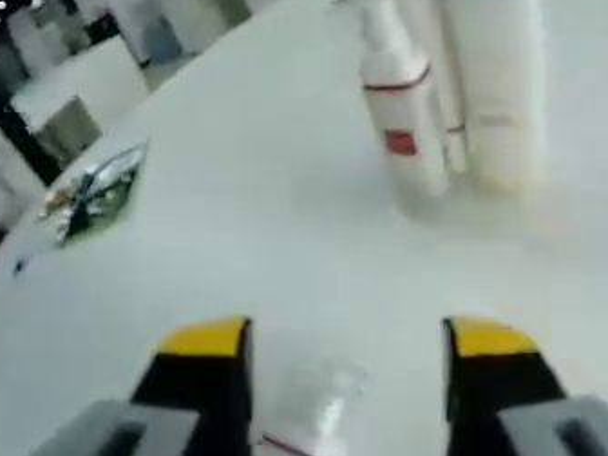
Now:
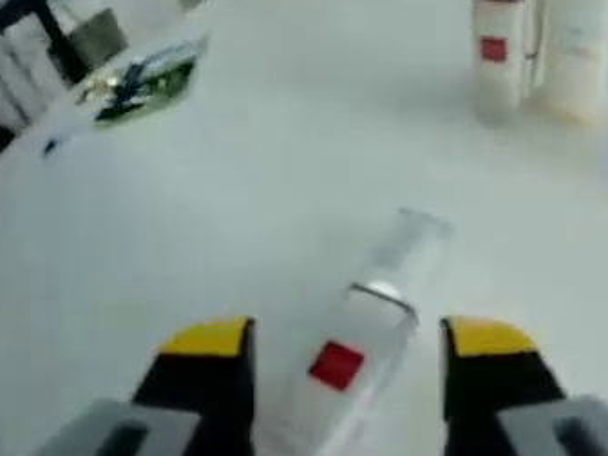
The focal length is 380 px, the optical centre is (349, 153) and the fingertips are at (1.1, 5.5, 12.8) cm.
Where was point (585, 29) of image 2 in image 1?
[501, 94]
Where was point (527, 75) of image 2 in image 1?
[456, 149]
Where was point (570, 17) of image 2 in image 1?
[484, 82]
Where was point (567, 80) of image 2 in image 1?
[490, 153]
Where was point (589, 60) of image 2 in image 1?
[509, 128]
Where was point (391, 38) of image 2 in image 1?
[318, 122]
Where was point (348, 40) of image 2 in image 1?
[274, 133]
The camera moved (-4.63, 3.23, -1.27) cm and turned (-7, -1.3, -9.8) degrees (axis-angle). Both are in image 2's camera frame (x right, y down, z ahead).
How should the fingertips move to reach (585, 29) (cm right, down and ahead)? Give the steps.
Same point in image 1: (501, 94)
Lens distortion: too large to triangulate
Estimated depth ~ 16.3 cm
Right of the camera ~ 12.3 cm
Down from the camera ~ -6.5 cm
From the fingertips = (right, down, depth) - fingertips = (12.3, -6.5, 16.3) - (1.1, 5.5, 12.8) = (11.2, -12.0, 3.5) cm
Is that point where the fingertips would close? no
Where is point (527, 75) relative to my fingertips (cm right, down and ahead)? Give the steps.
Same point in image 1: (456, 149)
Lens distortion: too large to triangulate
Estimated depth ~ 21.4 cm
Right of the camera ~ 11.1 cm
Down from the camera ~ -4.9 cm
From the fingertips = (right, down, depth) - fingertips = (11.1, -4.9, 21.4) - (1.1, 5.5, 12.8) = (10.0, -10.4, 8.6) cm
Is that point where the fingertips would close? no
